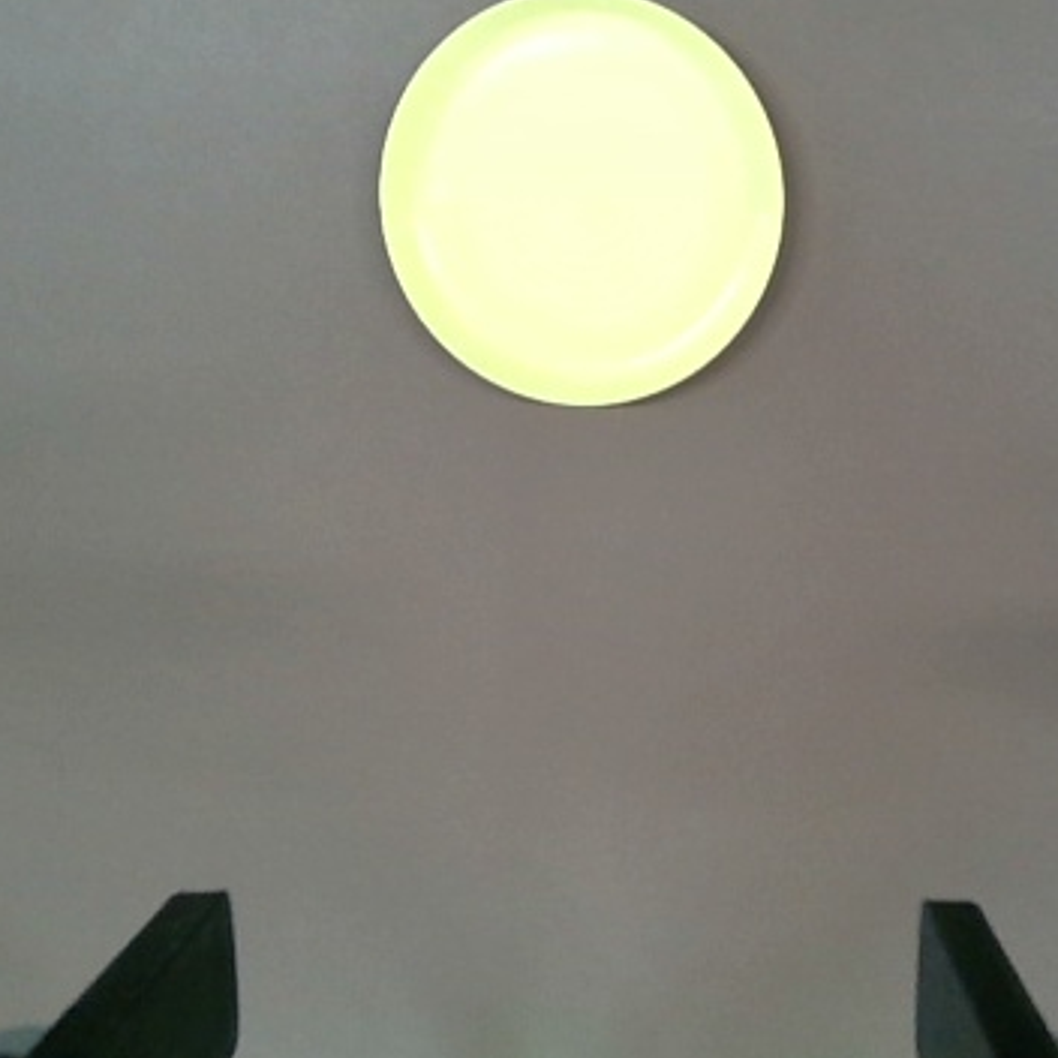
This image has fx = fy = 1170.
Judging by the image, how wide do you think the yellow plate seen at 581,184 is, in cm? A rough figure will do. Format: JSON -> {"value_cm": 19}
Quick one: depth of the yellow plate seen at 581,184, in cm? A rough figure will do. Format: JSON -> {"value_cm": 54}
